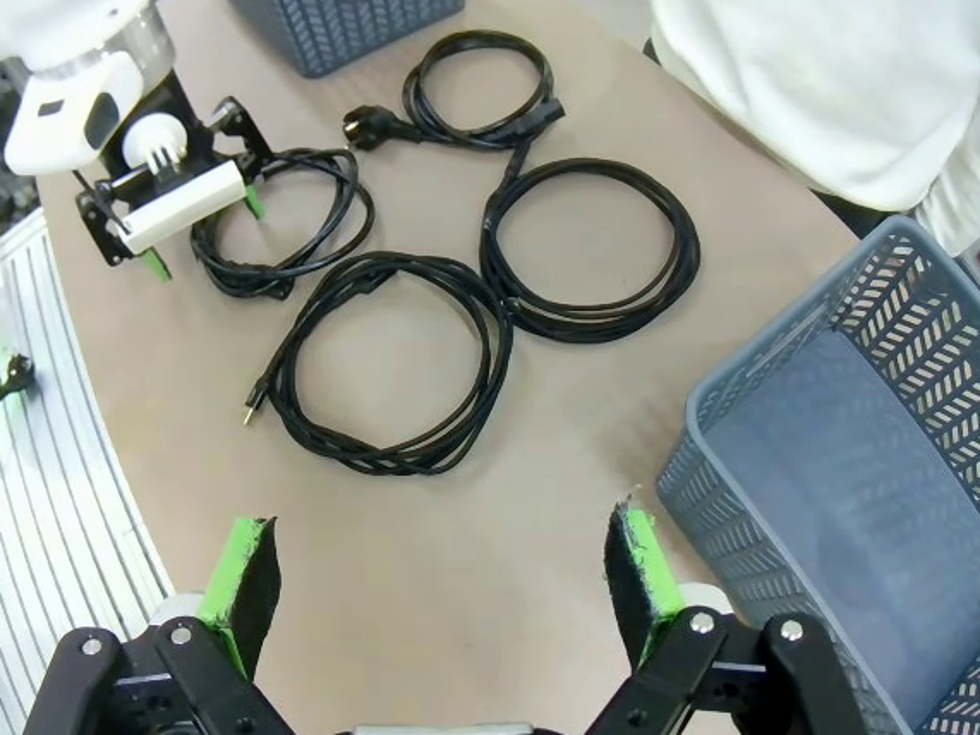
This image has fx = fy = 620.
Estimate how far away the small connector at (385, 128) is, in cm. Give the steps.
Physical span ≈ 6.3 cm
Edges: (344, 128), (416, 128)
Span in the image = 416 − 344 = 72 px
Distance = focal length × physical span / span in the image = 620 × 6.3 / 72 = 54.2 cm
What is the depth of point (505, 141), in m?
0.505
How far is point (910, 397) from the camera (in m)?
0.365
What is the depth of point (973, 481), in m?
0.331
